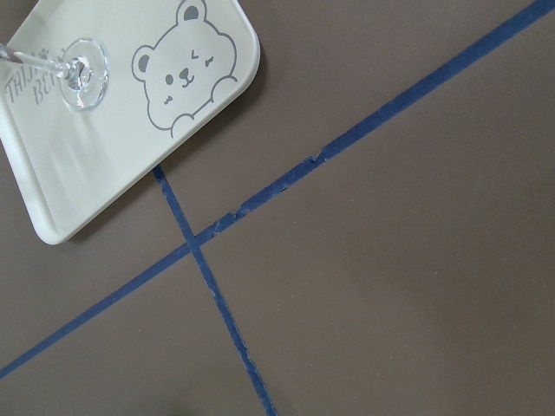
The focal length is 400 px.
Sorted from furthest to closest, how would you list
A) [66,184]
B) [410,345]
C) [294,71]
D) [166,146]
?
1. [66,184]
2. [166,146]
3. [294,71]
4. [410,345]

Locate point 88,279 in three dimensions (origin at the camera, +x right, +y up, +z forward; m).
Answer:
(-0.193, -0.074, 0.405)

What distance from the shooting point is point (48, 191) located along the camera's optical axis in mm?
424

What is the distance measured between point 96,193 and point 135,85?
11.2cm

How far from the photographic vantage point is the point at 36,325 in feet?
1.468

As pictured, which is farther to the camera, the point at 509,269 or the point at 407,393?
the point at 407,393

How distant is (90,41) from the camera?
1.261 feet

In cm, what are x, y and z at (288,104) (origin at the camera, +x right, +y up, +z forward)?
(0.7, 7.6, 29.6)

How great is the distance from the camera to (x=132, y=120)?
36.6 centimetres

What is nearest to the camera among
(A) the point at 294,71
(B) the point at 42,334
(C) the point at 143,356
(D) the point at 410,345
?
(D) the point at 410,345

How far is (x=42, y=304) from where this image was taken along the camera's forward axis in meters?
0.441

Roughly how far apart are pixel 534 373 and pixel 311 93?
22.5 cm

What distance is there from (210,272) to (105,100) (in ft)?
0.640

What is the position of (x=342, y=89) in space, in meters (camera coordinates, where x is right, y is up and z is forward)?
(0.044, 0.081, 0.278)

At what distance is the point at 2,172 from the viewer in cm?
46.5

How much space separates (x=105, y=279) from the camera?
15.47 inches

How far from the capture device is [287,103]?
0.974ft

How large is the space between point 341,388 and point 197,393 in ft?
0.436

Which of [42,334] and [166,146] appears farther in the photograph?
[42,334]

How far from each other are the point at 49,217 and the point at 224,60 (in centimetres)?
25.7

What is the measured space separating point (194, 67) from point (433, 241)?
23.0 centimetres

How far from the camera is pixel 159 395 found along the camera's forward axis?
0.366 metres
